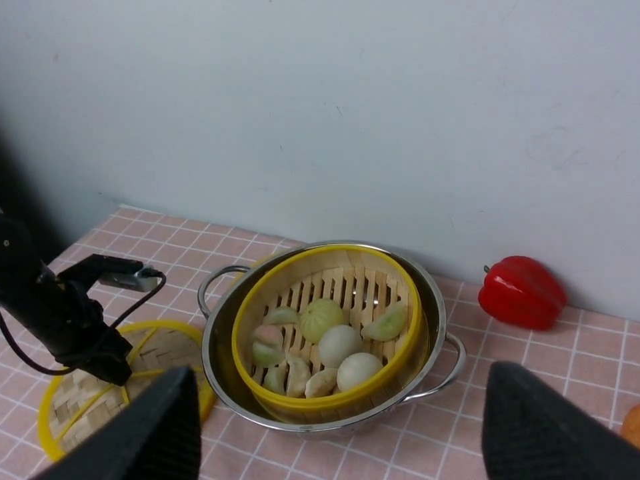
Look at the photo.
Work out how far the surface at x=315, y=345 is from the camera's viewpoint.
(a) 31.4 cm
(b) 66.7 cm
(b) 66.7 cm
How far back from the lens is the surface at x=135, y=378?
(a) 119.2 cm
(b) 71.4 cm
(b) 71.4 cm
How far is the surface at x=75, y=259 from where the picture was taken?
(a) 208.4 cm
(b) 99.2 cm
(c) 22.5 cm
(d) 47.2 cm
(b) 99.2 cm
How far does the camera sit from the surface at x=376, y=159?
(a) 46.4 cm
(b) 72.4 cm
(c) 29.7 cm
(b) 72.4 cm
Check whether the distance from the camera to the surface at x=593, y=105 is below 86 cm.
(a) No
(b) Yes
(b) Yes
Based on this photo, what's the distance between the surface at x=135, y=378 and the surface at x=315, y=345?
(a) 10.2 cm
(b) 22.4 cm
(b) 22.4 cm
